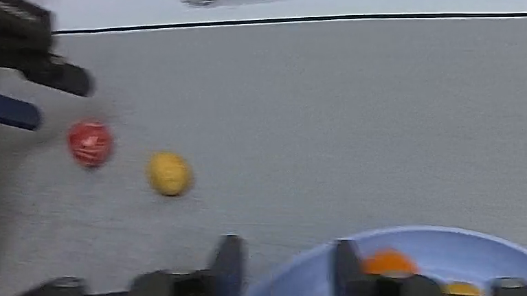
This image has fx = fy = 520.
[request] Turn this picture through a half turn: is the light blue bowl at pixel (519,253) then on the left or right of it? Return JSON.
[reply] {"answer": "left"}
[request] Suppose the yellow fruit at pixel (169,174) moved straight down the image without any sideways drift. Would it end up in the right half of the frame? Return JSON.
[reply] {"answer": "no"}
